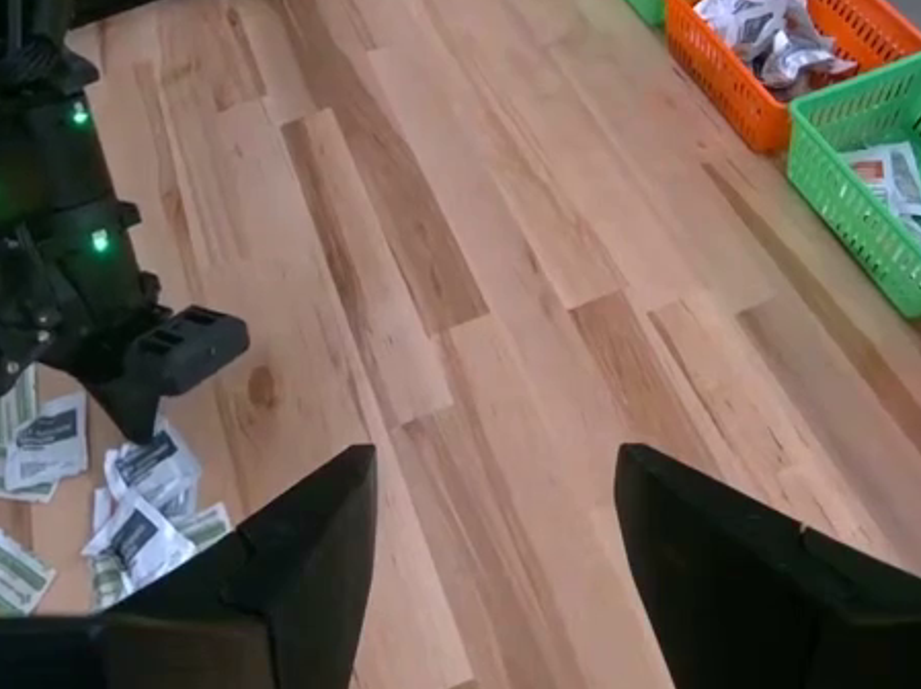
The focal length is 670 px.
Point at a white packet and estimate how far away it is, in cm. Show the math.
Position in the image: (50, 446)
Endpoints: (13, 440), (85, 440)
Size in pixels = 85 - 13 = 72 px
True size ≈ 4.4 cm
Distance from the camera = focal length × true size / size in pixels = 670 × 4.4 / 72 = 40.9 cm
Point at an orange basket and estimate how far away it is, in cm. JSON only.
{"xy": [856, 17], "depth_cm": 44.9}
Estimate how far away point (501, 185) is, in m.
0.47
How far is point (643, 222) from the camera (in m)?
0.44
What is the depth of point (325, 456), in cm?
39.4
